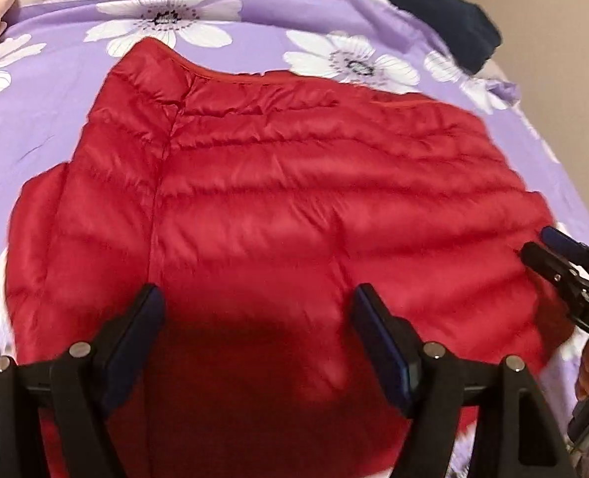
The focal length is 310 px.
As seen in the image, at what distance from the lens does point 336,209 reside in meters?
0.134

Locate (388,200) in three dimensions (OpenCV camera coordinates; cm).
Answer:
(4.7, -1.8, 14.4)

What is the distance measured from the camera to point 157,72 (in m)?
0.149

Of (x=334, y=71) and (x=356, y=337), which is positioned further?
(x=334, y=71)

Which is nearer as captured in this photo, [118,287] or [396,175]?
[118,287]

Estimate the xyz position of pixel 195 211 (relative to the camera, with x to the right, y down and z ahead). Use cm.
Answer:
(-4.3, -1.2, 12.6)

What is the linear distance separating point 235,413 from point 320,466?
0.039 metres

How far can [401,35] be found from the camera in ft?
1.448

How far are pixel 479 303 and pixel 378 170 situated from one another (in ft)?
0.300

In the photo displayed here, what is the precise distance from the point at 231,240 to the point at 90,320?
6.6 centimetres

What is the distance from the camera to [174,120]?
15.3 centimetres

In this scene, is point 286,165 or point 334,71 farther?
point 334,71

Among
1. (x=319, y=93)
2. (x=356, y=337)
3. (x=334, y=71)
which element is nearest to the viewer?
(x=356, y=337)

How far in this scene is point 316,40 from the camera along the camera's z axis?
40.5 cm

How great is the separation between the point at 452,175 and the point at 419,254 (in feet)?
0.227

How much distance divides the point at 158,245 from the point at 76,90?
0.837 ft

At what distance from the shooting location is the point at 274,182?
13.8cm

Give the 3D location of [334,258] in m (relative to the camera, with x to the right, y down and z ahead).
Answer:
(0.017, 0.009, 0.130)

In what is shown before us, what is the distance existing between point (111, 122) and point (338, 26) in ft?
1.491

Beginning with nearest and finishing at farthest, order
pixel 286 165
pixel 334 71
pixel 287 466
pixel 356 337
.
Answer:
pixel 287 466 < pixel 356 337 < pixel 286 165 < pixel 334 71

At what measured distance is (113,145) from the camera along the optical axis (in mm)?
125

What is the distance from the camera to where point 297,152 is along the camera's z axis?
145mm

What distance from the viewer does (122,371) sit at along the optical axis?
69mm
